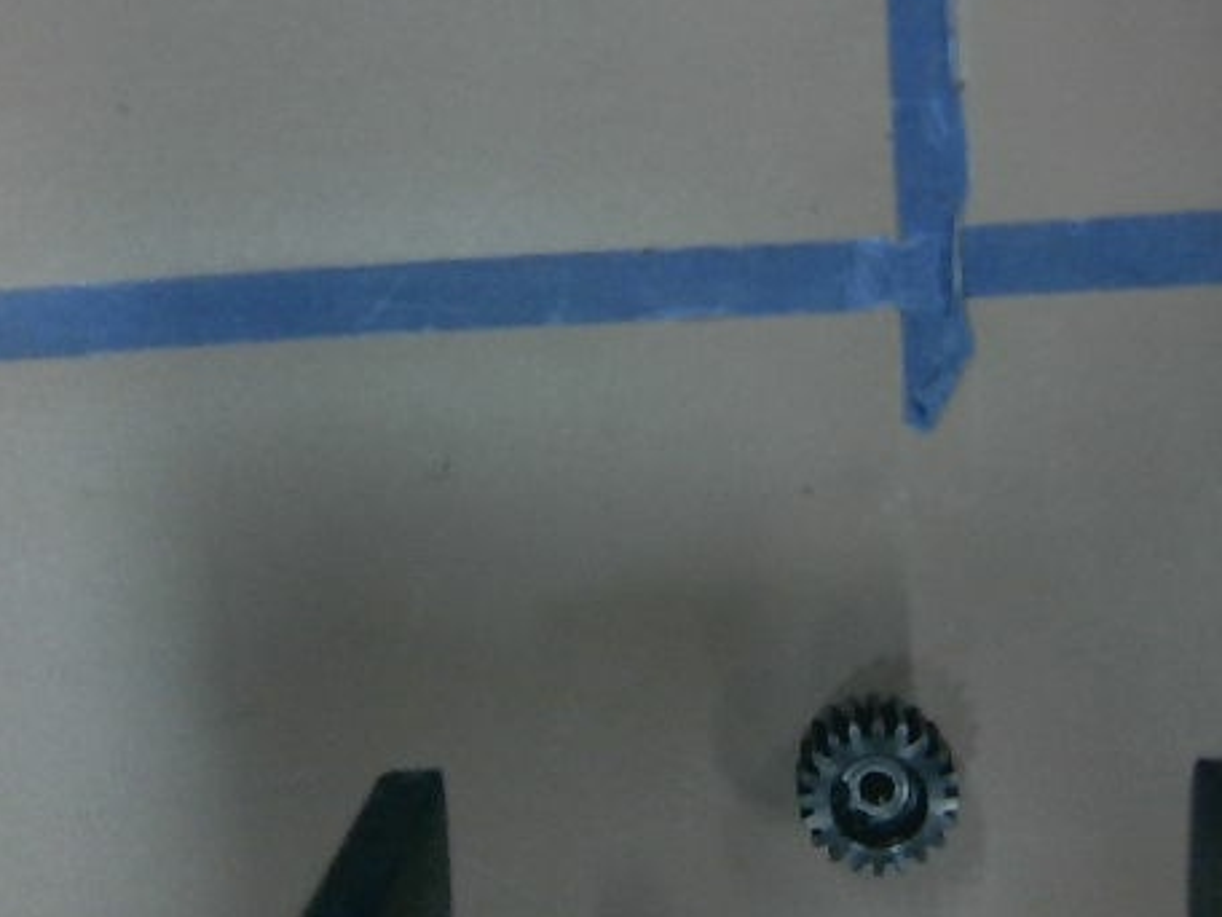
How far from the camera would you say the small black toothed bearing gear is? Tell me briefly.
Close to 17.3 cm.
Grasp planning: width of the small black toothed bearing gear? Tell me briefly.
About 2.1 cm across.
